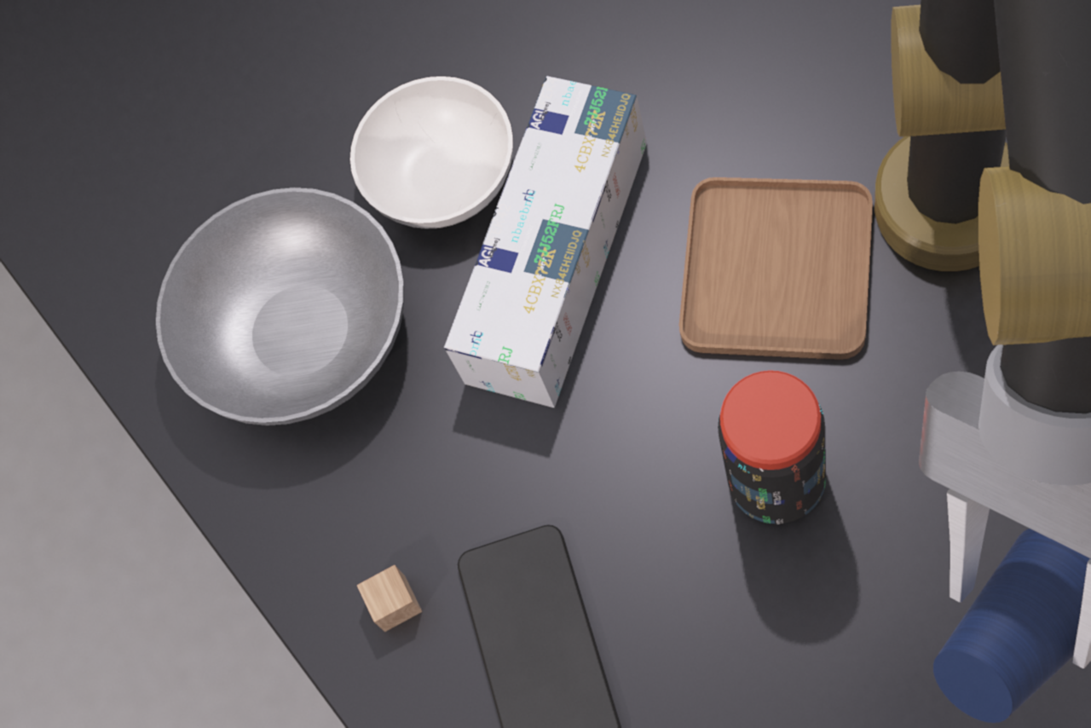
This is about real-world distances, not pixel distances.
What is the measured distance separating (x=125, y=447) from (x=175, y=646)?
10.53 inches

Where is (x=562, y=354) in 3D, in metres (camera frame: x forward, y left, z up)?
(1.163, -0.012, 0.007)

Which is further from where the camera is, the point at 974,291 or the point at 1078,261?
the point at 974,291

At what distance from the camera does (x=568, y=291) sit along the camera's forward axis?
113.6 cm

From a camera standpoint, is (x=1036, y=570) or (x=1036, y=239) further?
(x=1036, y=570)

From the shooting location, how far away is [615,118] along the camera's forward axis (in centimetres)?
117.6

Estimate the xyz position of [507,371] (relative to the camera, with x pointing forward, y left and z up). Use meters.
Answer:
(1.135, 0.026, -0.005)

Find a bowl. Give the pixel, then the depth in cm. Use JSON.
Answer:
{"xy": [432, 152], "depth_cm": 126.8}

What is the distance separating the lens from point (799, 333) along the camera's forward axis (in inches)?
45.91

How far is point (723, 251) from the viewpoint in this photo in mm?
1199

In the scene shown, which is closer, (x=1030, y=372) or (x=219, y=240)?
(x=1030, y=372)

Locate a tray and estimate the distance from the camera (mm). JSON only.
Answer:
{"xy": [776, 268], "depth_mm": 1187}

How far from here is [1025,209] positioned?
2.326 ft

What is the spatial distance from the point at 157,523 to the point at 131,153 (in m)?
0.815

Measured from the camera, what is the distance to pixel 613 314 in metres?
1.198

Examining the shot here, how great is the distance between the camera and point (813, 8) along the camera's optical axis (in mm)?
1266

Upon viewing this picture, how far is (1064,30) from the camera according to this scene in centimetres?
69.3

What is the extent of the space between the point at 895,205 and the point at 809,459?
230 mm

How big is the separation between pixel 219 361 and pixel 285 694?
806mm
